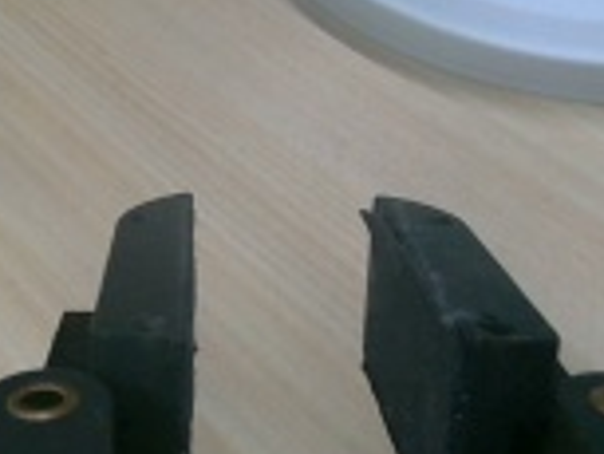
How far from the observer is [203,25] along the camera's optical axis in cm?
20.7

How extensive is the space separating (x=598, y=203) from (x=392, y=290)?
0.094 metres

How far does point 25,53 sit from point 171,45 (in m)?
0.038

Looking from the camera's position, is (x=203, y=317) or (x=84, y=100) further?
(x=84, y=100)

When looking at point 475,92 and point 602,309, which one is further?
point 475,92

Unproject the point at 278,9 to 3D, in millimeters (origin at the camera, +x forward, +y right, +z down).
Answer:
(206, -6, -52)

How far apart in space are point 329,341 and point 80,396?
101 mm

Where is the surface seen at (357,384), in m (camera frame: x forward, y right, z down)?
(0.163, 0.010, 0.029)

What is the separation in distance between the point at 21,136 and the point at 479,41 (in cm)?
10.5

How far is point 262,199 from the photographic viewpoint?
0.601 feet

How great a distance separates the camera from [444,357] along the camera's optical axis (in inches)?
3.13

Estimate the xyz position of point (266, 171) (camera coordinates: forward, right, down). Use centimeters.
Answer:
(18.6, -0.8, -1.2)

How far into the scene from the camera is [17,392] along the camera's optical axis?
7.0cm

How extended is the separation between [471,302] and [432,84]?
0.386 feet

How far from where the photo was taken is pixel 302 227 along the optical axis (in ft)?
0.588

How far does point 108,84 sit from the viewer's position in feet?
0.660

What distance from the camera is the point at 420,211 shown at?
10.2cm

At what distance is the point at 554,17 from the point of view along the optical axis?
185 millimetres

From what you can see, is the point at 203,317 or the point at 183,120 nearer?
the point at 203,317

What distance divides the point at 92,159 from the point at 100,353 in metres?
0.125

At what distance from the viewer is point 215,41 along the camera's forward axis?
204 millimetres
